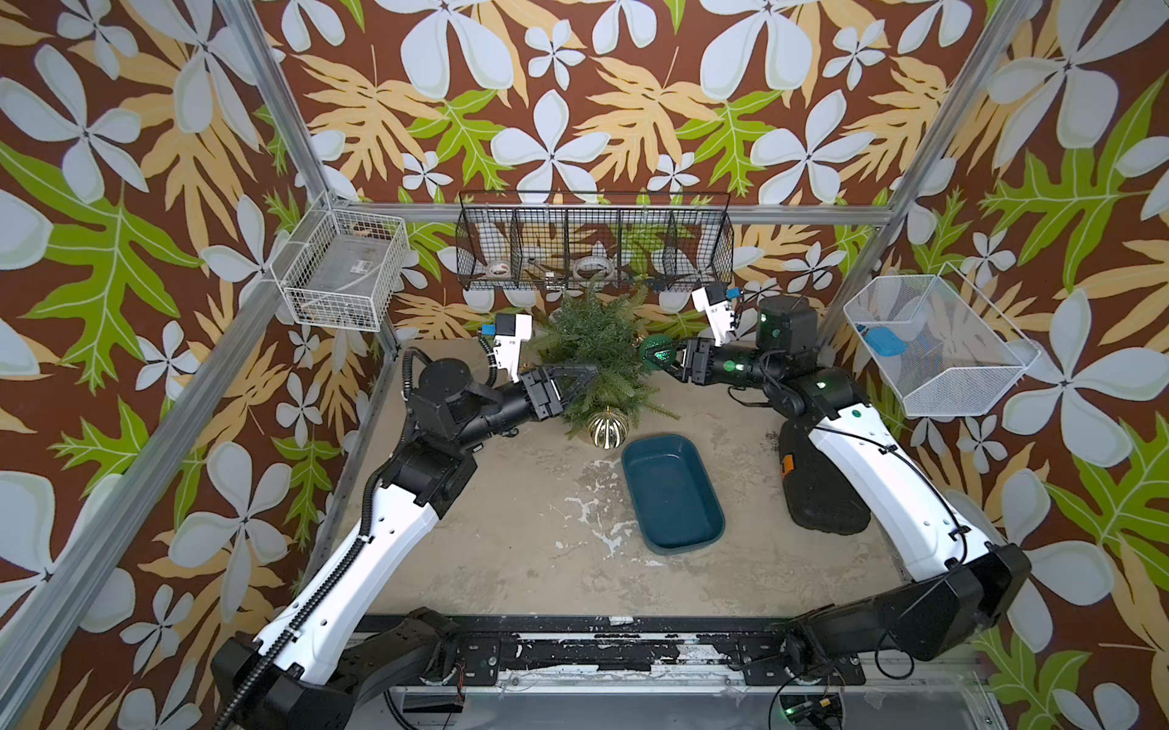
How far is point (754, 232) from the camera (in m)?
1.01
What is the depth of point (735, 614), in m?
0.81
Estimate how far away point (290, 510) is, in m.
0.84
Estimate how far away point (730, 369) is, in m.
0.61
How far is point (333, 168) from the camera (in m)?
0.90
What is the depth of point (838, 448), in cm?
49.9
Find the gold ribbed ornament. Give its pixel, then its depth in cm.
(607, 429), 75.4 cm
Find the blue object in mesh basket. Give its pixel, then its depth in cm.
(886, 342), 87.7 cm
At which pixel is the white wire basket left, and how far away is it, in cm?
(337, 265), 87.6 cm
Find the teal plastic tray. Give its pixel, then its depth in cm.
(674, 499), 94.7 cm
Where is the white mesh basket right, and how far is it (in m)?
(944, 354), 0.831 m
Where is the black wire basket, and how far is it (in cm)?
(569, 239), 99.0 cm
